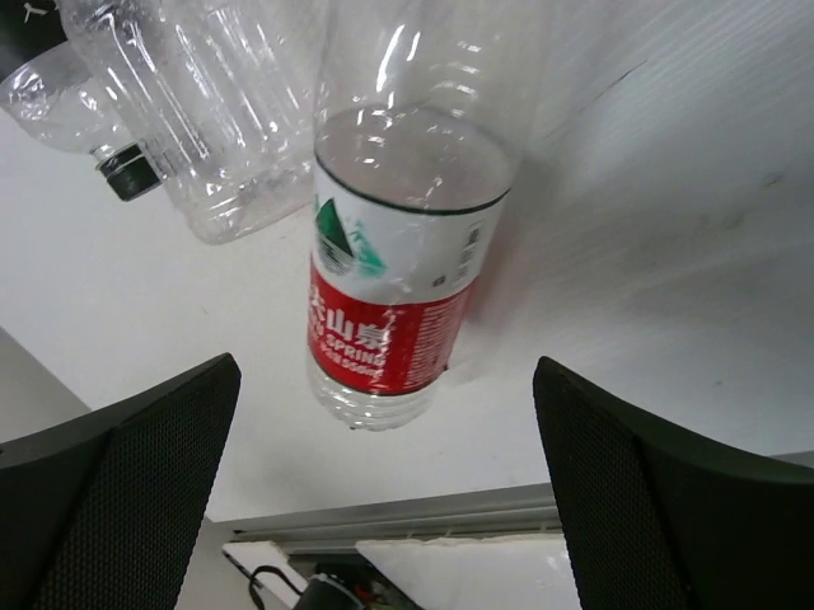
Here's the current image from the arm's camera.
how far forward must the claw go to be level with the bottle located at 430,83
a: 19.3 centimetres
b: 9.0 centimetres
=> b
